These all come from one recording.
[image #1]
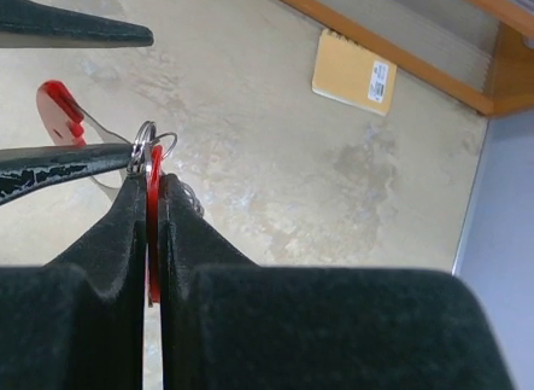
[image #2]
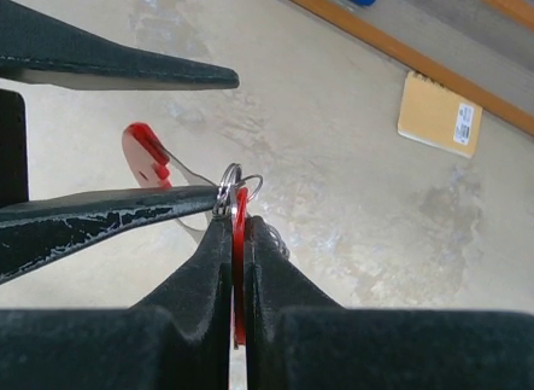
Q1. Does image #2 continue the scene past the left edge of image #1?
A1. yes

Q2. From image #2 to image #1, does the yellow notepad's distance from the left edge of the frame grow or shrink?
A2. shrink

